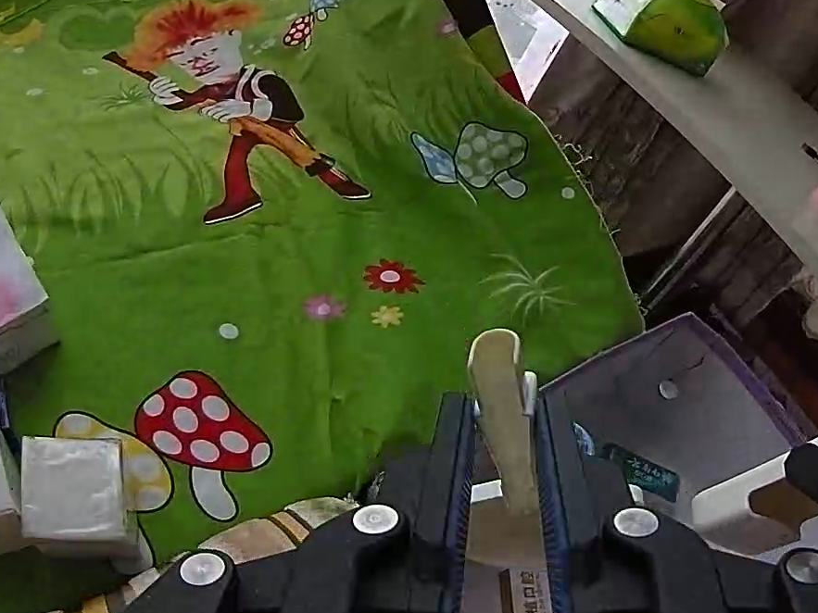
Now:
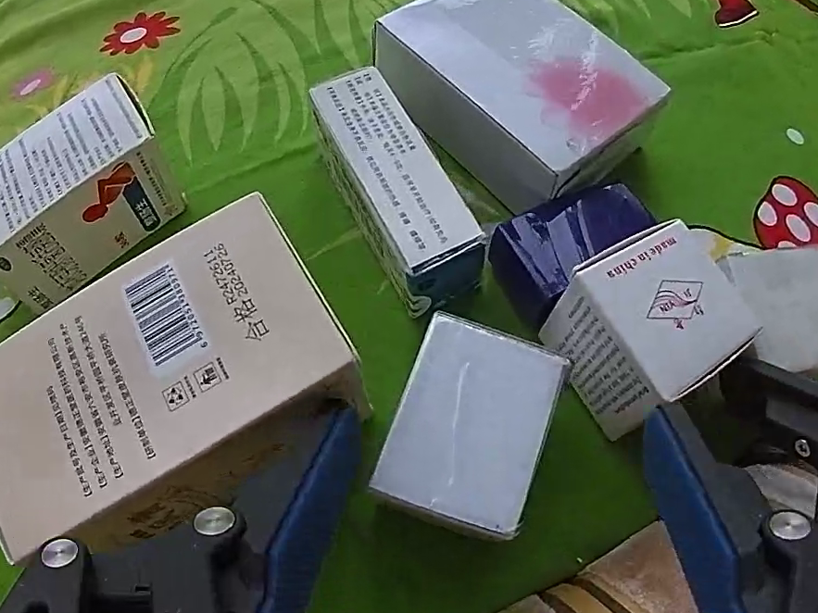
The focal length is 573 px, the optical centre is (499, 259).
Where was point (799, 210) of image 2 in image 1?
[195, 403]
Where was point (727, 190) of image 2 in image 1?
[123, 381]
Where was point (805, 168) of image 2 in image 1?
[226, 361]
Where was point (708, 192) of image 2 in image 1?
[103, 382]
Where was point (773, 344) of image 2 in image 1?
[38, 511]
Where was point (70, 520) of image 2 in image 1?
out of view
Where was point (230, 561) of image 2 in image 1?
on the gripper
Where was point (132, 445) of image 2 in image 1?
out of view
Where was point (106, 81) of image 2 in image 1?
out of view
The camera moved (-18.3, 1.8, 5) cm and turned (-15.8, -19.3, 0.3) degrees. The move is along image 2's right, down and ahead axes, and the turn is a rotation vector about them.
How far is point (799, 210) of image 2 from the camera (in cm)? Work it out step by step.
In image 1: (195, 403)
Lens distortion: too large to triangulate
Depth ≈ 22.2 cm
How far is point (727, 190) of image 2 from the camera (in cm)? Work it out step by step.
In image 1: (123, 381)
Lens distortion: too large to triangulate
Depth ≈ 21.9 cm
